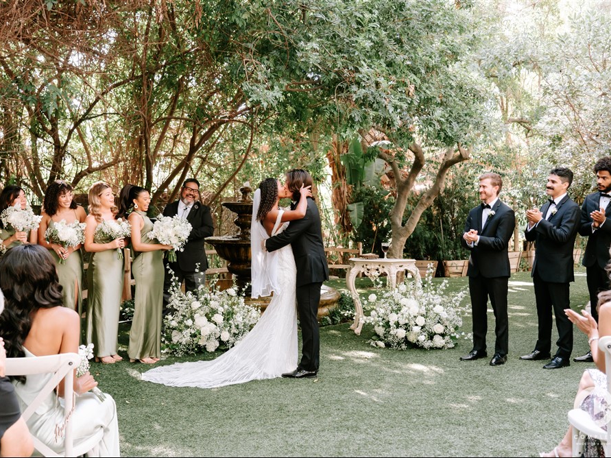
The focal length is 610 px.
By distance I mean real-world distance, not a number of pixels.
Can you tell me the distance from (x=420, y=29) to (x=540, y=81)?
9318 mm

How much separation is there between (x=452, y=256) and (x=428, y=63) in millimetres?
8134

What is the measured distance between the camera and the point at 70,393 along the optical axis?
9.47 feet

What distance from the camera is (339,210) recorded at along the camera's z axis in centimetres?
1574

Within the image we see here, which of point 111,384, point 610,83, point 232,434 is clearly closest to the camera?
point 232,434

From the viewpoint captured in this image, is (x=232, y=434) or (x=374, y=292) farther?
(x=374, y=292)

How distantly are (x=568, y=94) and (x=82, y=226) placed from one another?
6871 millimetres

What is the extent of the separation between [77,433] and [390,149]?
371 inches

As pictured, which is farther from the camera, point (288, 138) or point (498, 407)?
point (288, 138)

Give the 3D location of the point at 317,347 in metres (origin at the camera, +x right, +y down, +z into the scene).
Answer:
(0.11, 1.12, 5.76)

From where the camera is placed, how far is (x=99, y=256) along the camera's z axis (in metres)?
6.40

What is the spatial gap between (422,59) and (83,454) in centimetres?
573

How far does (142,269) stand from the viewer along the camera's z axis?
6.46 meters

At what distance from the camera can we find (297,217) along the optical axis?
5.77 m

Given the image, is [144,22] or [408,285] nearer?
[408,285]

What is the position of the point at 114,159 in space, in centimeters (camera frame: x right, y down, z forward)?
(-310, -113, 979)

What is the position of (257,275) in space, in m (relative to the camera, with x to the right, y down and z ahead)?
(-0.48, 0.46, 6.09)

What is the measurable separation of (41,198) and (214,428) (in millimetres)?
6305

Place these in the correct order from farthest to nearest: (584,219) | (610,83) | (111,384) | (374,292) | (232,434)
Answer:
(374,292) > (610,83) > (584,219) > (111,384) > (232,434)

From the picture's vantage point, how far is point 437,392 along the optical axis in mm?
5155

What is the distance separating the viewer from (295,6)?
6616 millimetres

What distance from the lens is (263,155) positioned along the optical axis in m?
11.2

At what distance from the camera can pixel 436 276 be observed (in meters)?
14.7
